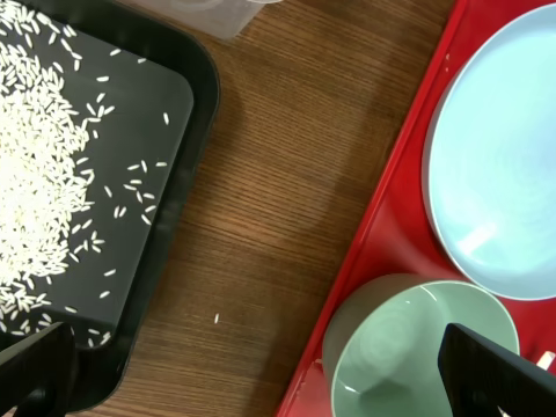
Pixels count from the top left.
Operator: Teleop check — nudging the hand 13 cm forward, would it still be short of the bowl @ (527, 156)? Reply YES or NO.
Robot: YES
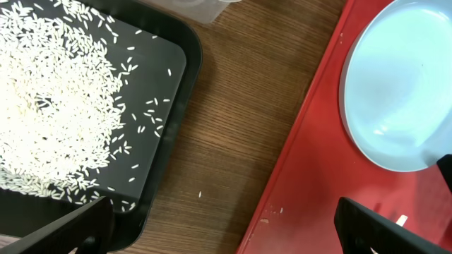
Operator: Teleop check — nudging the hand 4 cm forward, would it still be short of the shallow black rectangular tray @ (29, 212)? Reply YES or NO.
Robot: YES
